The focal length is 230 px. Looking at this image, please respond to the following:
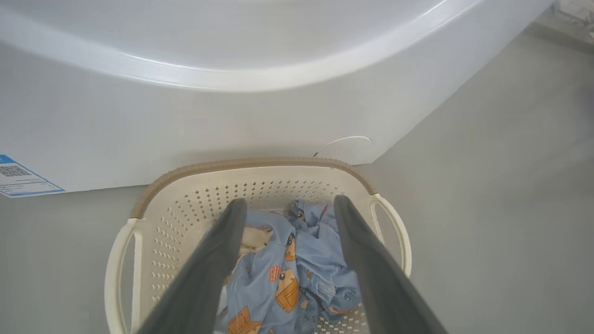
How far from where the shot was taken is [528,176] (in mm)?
642

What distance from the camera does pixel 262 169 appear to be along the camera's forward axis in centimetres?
29.6

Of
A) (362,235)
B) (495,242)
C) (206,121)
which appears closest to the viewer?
(362,235)

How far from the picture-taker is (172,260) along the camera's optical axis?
0.283 m

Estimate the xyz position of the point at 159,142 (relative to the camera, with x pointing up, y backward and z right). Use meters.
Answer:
(0.042, -0.256, -0.155)

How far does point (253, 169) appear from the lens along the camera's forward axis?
29.1 centimetres

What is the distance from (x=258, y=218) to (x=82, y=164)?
8.53 inches

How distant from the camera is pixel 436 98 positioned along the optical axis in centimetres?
30.9

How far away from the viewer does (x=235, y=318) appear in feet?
0.860

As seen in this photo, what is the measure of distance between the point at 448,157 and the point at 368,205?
1.362 feet

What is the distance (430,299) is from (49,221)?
621mm

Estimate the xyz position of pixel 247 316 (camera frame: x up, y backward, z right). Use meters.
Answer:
(-0.158, -0.262, -0.057)

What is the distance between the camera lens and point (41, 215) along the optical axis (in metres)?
0.308

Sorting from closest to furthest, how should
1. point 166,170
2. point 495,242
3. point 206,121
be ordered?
point 206,121 → point 166,170 → point 495,242

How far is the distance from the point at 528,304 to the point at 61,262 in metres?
0.828

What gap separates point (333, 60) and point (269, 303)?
27.2 cm

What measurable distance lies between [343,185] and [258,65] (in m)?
0.200

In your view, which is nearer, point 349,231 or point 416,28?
point 349,231

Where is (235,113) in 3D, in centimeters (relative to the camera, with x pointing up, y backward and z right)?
(7.0, -24.3, -6.5)

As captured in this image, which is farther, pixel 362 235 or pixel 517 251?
pixel 517 251

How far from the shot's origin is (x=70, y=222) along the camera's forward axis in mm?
315

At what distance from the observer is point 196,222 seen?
0.343 m

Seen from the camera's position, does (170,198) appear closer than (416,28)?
No
